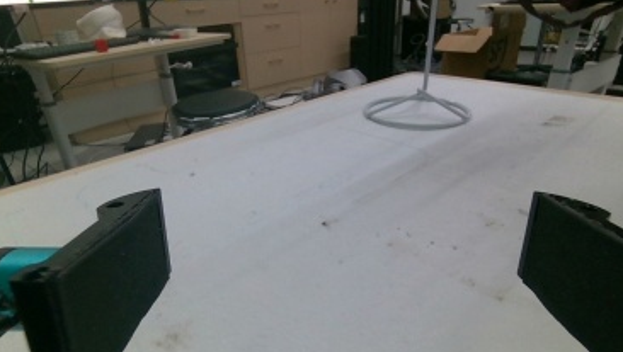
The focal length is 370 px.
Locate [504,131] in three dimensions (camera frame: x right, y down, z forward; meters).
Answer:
(0.220, -0.050, 0.423)

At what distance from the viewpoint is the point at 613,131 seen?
0.411 meters

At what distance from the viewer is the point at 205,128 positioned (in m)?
1.238

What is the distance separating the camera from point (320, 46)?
325.7 cm

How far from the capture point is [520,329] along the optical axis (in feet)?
0.593

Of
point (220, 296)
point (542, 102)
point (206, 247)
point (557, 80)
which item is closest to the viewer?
point (220, 296)

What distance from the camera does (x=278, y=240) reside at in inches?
10.03

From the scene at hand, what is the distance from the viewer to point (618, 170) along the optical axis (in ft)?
1.077

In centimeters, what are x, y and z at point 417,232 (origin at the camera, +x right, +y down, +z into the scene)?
(7.4, 3.9, 25.6)

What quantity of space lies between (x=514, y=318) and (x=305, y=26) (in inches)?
126.19

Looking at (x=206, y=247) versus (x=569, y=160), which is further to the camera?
(x=569, y=160)

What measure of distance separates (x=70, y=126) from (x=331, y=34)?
7.598ft

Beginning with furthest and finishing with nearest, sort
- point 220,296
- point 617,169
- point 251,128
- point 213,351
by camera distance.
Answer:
point 251,128 → point 617,169 → point 220,296 → point 213,351

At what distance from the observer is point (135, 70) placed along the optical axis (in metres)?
2.120

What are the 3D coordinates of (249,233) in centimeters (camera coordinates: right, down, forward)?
(-4.5, 4.2, 26.3)

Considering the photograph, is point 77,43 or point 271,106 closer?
point 77,43

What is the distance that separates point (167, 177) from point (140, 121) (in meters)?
2.196

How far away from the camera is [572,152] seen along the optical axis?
36.6cm

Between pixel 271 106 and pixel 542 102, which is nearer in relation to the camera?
pixel 542 102

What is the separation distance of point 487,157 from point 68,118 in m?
1.772

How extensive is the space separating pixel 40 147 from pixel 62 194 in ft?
7.740

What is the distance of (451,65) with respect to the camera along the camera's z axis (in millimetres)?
2224

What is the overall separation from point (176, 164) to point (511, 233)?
1.013ft
